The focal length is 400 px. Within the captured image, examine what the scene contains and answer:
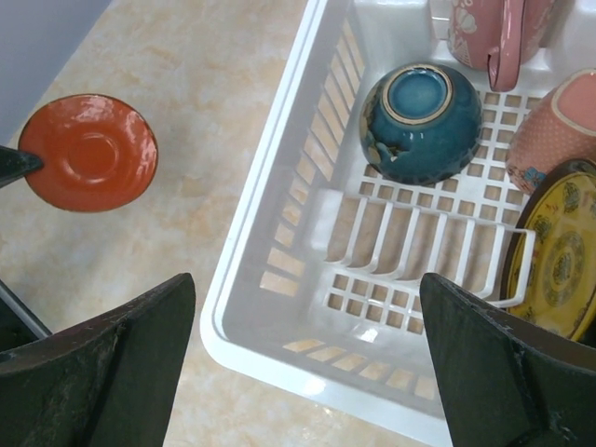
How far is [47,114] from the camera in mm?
385

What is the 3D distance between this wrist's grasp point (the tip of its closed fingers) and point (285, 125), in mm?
185

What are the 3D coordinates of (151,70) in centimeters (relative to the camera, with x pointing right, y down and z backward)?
(-20.4, -21.3, -57.1)

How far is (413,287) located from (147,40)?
508mm

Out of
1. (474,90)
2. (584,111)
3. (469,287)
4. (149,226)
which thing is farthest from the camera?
(149,226)

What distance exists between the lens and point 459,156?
1.204ft

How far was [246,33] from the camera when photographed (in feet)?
1.754

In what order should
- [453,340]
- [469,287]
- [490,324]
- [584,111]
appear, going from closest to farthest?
[490,324], [453,340], [584,111], [469,287]

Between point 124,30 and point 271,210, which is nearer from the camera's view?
point 271,210

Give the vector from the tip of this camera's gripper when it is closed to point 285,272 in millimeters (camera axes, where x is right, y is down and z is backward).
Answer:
(-14, 20, -192)

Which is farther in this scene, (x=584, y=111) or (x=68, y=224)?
(x=68, y=224)

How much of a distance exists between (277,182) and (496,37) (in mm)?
224

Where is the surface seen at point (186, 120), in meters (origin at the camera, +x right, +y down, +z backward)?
(-0.143, -0.132, -0.526)

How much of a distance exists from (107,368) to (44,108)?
382 mm

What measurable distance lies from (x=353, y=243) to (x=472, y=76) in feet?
0.690

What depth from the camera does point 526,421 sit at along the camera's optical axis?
0.240 ft

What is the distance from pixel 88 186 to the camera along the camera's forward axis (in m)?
0.397

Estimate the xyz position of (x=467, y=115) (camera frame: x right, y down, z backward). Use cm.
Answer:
(15.0, -9.6, -35.0)

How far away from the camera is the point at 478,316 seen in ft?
0.321

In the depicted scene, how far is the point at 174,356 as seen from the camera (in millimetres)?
128

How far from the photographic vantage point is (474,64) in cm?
37.0

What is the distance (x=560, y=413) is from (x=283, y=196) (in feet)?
0.891

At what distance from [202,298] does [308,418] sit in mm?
171

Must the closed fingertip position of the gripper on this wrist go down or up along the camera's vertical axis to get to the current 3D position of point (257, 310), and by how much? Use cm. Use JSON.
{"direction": "down", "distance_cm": 4.7}

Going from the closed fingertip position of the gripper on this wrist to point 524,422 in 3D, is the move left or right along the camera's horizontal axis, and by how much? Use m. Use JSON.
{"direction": "right", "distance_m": 0.040}

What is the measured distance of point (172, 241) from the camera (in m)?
0.484
